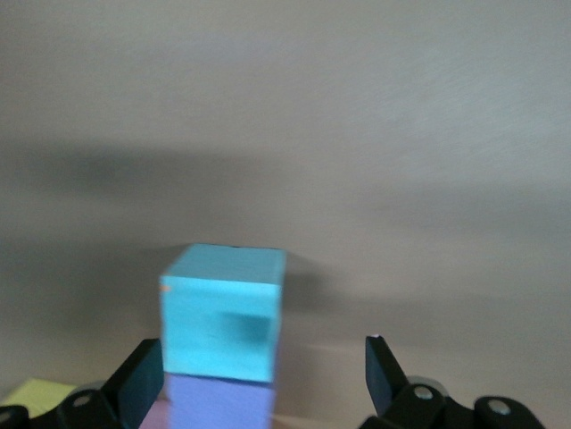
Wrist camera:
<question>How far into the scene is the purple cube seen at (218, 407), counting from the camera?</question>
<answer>19.3 cm</answer>
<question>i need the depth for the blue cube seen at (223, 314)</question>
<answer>18.0 cm</answer>
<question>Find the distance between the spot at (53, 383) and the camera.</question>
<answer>26.5 cm</answer>
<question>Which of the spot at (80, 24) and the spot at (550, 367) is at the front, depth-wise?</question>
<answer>the spot at (80, 24)</answer>
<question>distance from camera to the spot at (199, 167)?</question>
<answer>22.5 cm</answer>
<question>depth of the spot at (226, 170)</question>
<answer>22.5 cm</answer>
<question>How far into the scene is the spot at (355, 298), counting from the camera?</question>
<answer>23.9 cm</answer>
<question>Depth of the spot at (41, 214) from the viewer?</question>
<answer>23.7 cm</answer>
